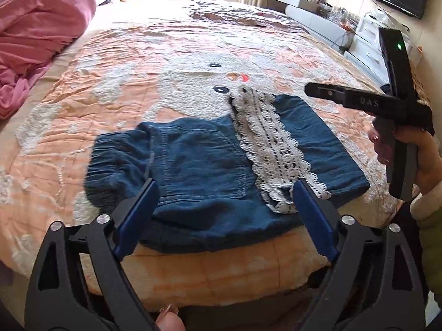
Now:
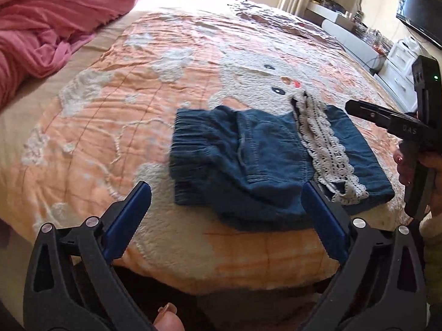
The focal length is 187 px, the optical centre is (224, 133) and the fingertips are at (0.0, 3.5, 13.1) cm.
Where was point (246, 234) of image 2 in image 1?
[176, 255]
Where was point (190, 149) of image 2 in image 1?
[100, 177]
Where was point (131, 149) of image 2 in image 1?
[70, 179]
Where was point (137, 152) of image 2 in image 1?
[75, 182]
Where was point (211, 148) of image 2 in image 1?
[115, 175]
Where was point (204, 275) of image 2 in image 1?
[145, 295]
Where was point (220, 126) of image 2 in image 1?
[132, 148]
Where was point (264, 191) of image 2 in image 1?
[173, 215]
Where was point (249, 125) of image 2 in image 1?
[165, 141]
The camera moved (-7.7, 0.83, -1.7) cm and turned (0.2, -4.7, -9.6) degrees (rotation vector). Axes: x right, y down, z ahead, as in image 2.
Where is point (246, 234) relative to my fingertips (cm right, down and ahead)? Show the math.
Match in image 1: (176, 255)
Lens distortion: too large to triangulate
Estimated depth ≈ 17.5 cm
Right of the camera ≈ 2.3 cm
Down from the camera ≈ 10.7 cm
From the fingertips = (right, down, depth) − fingertips = (2.3, 10.7, 17.5) − (0.0, 3.5, 13.1) = (2.3, 7.2, 4.4) cm
Between the fingers? no
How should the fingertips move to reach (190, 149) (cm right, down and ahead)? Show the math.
Match in image 1: (100, 177)
Lens distortion: too large to triangulate
Estimated depth ≈ 16.4 cm
Right of the camera = (x − centre x) × depth / focal length = (190 − 224) × 16.4 / 187 = -3.0 cm
Down from the camera = (y − centre y) × depth / focal length = (149 − 133) × 16.4 / 187 = 1.4 cm
From the fingertips = (right, down, depth) − fingertips = (-3.0, 1.4, 16.4) − (0.0, 3.5, 13.1) = (-3.0, -2.1, 3.3) cm
Between the fingers? no
